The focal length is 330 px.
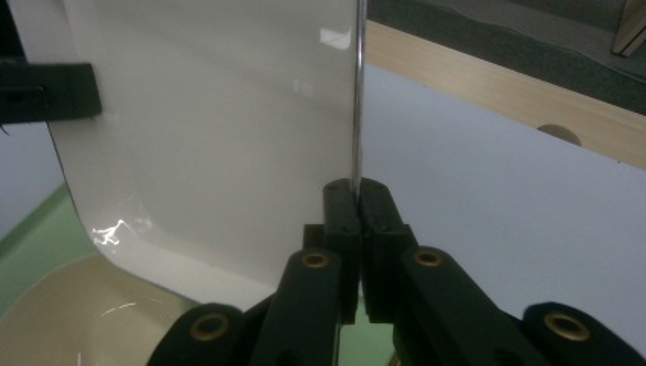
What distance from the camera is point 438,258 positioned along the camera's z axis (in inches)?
2.70

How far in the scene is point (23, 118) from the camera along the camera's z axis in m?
0.132

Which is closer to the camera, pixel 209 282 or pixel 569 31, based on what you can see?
pixel 209 282

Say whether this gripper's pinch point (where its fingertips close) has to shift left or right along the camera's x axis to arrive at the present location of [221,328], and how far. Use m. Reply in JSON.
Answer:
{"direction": "left", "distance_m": 0.025}

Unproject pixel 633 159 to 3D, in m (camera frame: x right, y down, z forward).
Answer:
(0.320, -0.025, 0.339)

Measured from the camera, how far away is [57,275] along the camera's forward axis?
217 mm

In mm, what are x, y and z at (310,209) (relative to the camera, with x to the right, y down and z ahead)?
(-5, 11, 141)

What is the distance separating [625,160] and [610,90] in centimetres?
121.6

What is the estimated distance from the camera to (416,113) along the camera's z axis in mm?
351

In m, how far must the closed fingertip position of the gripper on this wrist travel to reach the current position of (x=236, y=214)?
0.071

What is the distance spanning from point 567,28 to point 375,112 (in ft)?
5.035

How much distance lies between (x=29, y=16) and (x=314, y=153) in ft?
0.423

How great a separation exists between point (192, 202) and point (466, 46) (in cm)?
147.1

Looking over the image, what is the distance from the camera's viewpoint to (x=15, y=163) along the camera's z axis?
0.338 meters

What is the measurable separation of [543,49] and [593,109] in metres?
1.219

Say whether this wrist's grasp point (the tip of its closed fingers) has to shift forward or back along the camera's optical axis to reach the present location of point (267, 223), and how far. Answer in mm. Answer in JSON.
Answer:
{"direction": "forward", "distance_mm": 44}

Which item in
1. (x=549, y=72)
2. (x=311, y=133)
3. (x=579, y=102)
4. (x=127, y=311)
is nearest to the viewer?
(x=311, y=133)

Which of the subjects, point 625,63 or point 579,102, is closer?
point 579,102

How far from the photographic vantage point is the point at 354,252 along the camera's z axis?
77 millimetres

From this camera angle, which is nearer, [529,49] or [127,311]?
[127,311]

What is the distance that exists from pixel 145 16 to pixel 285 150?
0.283ft

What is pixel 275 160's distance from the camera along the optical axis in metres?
0.142

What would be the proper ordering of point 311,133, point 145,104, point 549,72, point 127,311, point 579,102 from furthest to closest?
point 549,72 → point 579,102 → point 127,311 → point 145,104 → point 311,133

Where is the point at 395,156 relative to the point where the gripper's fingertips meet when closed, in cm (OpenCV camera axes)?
(6.3, -3.3, 21.5)

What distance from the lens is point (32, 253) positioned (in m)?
0.291

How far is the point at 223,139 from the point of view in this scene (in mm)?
152

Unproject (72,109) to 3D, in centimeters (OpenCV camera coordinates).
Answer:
(-10.4, -3.1, 13.7)
